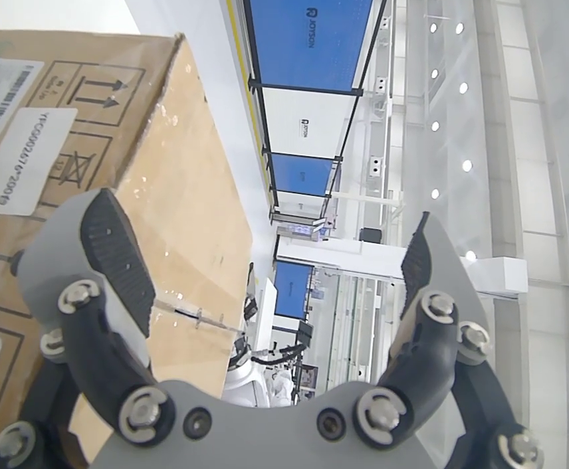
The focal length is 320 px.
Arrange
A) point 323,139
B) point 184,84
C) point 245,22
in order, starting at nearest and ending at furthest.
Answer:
point 184,84
point 245,22
point 323,139

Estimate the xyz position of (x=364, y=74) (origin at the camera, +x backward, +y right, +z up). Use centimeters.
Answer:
(-279.2, 73.5, 145.5)

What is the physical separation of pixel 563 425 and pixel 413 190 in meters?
4.268

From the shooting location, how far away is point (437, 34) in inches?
243.24

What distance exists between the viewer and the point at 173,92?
14.5 cm

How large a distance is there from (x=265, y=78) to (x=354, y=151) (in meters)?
3.930

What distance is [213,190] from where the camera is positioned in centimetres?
23.0

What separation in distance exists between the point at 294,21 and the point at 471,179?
4.584 metres

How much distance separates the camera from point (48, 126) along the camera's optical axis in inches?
4.90

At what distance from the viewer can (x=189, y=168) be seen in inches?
7.08

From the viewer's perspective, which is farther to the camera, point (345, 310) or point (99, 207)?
point (345, 310)

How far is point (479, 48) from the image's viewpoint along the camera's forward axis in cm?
530.8

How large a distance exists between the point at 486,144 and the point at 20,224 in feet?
20.873

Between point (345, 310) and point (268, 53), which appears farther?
point (345, 310)

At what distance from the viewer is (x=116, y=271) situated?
3.60 inches

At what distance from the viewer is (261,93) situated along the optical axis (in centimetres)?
316.9

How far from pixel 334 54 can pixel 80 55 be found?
2887 millimetres

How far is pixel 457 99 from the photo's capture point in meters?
5.806

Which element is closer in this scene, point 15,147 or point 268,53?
point 15,147

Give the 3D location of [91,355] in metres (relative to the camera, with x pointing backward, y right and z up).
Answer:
(-0.068, -0.042, -0.026)

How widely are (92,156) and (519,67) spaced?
20.883 feet

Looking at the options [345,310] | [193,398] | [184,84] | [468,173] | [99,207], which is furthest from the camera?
[345,310]

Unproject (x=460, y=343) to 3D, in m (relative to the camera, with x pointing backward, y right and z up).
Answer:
(-0.086, 0.045, -0.028)
